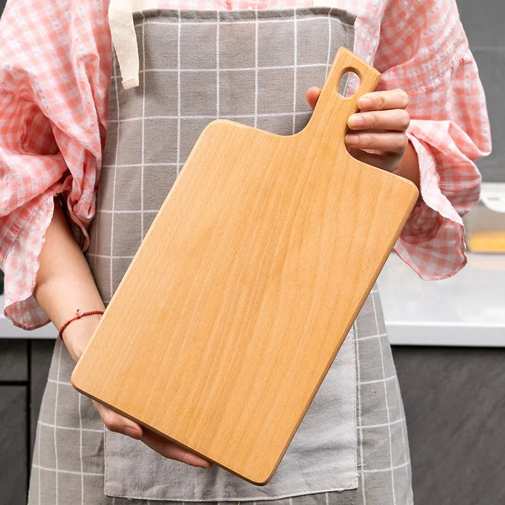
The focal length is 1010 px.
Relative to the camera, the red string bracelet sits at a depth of ninety-eight centimetres.
